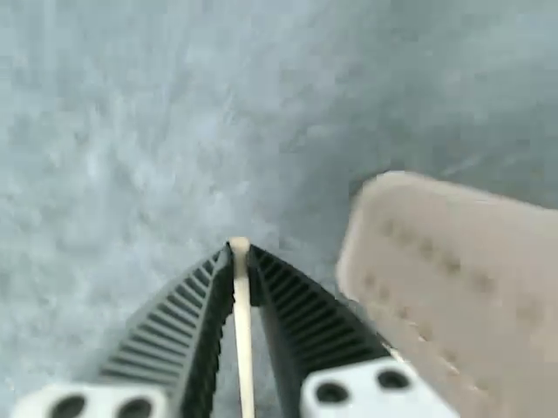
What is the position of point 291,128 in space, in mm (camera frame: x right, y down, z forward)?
(8, -32, 170)

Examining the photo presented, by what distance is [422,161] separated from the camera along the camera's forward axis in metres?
0.180

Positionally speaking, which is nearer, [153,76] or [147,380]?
[147,380]

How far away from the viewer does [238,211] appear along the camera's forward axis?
17.9 centimetres

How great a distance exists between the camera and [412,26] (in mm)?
160

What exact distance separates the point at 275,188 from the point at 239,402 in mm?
120

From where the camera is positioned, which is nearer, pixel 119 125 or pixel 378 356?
pixel 378 356

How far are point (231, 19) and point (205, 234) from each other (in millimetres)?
90

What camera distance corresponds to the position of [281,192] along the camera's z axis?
17.9cm

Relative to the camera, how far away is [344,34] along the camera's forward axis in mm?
158

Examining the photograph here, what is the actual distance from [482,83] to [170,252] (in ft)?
0.511

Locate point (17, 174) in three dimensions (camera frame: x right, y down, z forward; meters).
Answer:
(-0.109, -0.012, 0.169)

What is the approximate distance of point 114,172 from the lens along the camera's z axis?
0.172 m

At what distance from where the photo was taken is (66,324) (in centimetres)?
19.1

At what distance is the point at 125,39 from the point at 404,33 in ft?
0.362

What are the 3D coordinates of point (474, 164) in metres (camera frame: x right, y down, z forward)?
(0.092, -0.018, 0.182)

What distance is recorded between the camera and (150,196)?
0.569ft

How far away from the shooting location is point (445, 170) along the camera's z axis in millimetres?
182

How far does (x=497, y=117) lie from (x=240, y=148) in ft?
0.374

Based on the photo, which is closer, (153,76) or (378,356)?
(378,356)

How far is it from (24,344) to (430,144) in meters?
0.213
